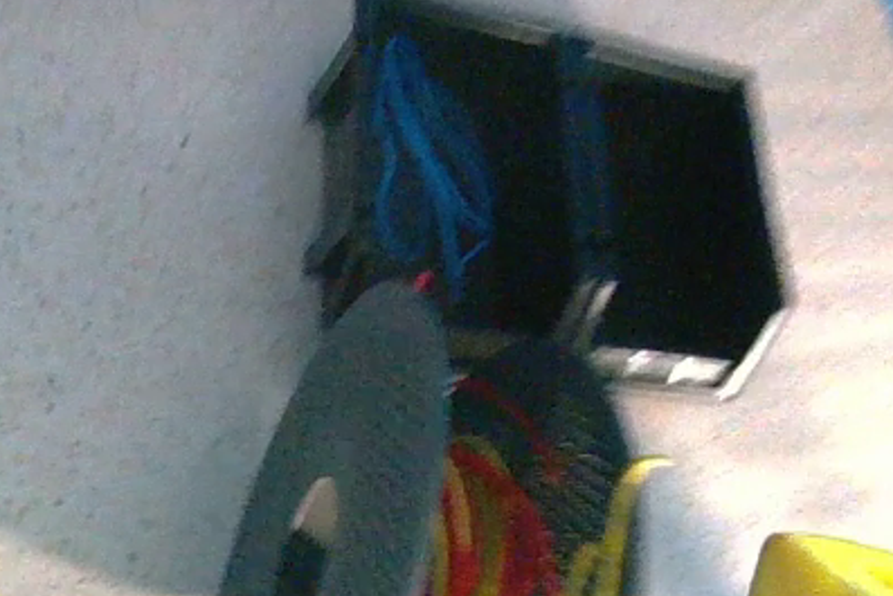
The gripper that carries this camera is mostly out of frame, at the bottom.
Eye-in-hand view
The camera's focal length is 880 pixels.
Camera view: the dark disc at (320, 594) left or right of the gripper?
left
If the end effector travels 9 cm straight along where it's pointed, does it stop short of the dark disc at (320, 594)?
yes
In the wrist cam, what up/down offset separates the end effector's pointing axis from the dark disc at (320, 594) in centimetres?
down: 13.7 cm
